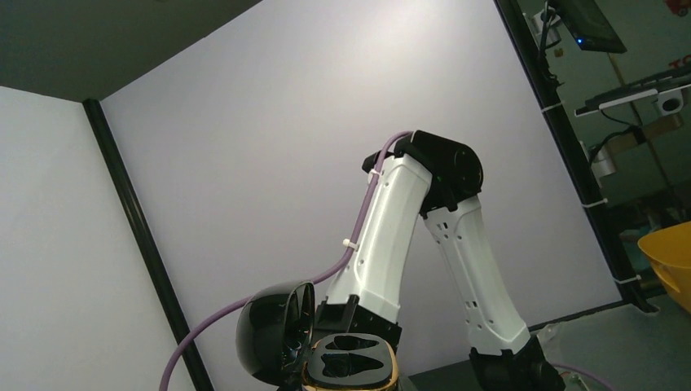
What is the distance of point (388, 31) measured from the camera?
761 millimetres

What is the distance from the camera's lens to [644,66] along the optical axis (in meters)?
2.040

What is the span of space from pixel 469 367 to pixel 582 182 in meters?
0.425

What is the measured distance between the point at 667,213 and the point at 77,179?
310.4 centimetres

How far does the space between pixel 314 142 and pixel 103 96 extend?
620mm

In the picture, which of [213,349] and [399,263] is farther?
[213,349]

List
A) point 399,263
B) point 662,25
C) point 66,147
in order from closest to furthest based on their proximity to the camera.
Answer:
point 399,263
point 66,147
point 662,25

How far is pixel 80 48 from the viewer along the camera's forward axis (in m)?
0.887

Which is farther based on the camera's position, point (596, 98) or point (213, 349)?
point (213, 349)

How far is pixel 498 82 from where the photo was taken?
2.342 ft

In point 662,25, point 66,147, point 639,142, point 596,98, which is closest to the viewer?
point 596,98

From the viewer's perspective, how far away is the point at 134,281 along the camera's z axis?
873 millimetres

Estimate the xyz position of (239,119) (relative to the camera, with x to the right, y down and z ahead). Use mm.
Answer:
(-263, -192, 859)

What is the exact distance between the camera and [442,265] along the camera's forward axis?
0.768 meters

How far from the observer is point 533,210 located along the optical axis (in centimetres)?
71.7

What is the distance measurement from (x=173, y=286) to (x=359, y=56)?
74.9 cm

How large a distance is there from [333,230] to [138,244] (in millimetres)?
529

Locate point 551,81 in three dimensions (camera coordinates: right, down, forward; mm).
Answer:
(386, -222, 669)

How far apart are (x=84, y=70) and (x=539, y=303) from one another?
1248 millimetres

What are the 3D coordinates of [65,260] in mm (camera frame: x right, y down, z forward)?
(-598, 131, 741)

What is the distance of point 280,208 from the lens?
0.847 m

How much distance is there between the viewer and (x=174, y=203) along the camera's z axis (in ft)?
3.005

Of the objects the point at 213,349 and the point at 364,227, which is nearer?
the point at 364,227
